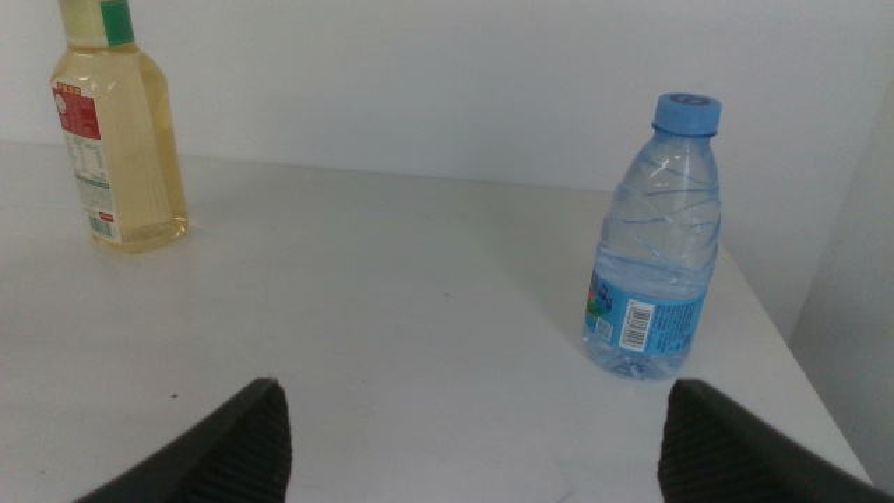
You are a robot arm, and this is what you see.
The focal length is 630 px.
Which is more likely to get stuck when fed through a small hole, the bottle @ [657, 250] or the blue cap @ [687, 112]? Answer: The bottle
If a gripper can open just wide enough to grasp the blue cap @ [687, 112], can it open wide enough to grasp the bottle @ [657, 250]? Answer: No
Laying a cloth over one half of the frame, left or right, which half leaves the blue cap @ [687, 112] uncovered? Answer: Left
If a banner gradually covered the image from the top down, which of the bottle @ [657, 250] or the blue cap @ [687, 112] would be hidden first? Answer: The blue cap
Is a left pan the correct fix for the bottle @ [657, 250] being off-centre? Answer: No
